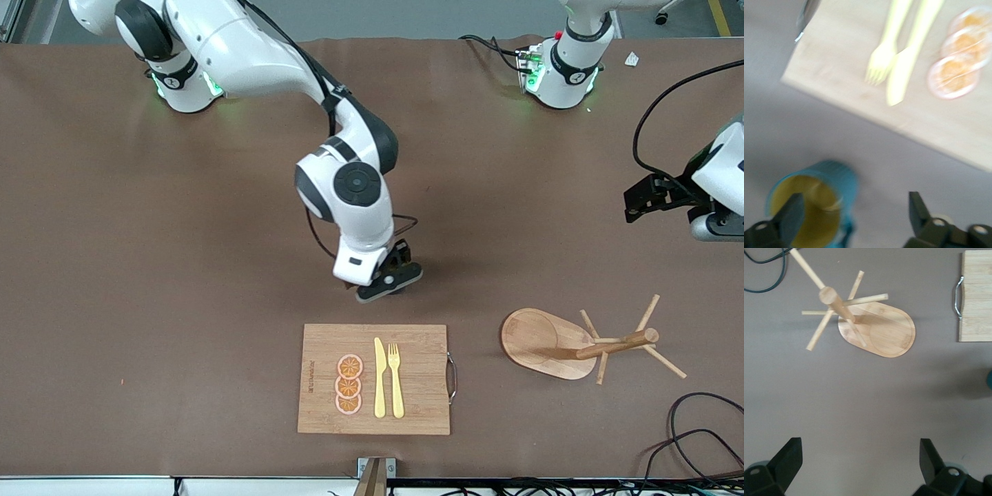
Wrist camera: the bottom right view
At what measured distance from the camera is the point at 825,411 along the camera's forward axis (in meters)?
0.607

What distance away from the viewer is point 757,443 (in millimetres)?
627

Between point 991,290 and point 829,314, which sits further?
point 991,290

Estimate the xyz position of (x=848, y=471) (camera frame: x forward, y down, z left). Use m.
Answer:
(0.632, 0.316, 0.063)

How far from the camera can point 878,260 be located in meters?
0.547

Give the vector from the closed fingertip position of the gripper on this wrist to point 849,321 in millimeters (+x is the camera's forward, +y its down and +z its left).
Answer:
(285, -176, 35)

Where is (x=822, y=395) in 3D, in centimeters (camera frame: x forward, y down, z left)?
(60.1, 7.0, 13.6)

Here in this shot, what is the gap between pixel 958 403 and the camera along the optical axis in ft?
1.948

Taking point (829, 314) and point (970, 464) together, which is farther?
point (970, 464)

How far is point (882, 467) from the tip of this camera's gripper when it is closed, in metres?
0.523

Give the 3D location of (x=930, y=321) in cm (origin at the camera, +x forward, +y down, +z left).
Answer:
(56.4, -14.4, -17.8)

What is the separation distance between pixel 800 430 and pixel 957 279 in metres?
0.635

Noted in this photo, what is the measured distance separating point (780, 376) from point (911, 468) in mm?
493

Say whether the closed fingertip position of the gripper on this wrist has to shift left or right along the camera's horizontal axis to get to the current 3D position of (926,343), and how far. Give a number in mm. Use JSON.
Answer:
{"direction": "right", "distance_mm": 175}

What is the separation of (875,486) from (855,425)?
0.707ft

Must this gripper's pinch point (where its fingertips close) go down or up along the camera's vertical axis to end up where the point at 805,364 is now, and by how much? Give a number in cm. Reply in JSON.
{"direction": "up", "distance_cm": 8.7}

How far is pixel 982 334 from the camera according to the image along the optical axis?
1.805 feet

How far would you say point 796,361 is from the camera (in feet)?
1.934

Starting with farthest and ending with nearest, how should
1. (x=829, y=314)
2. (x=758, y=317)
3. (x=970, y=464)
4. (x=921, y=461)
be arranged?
(x=970, y=464), (x=758, y=317), (x=829, y=314), (x=921, y=461)

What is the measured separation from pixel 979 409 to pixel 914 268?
1.481ft

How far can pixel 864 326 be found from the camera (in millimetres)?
561

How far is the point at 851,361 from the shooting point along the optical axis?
0.585 meters

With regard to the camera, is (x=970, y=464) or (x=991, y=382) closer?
(x=991, y=382)

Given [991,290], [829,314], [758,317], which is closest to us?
[829,314]

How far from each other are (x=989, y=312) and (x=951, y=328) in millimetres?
107

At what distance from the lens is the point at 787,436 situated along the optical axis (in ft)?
2.038

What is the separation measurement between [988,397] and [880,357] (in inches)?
13.61
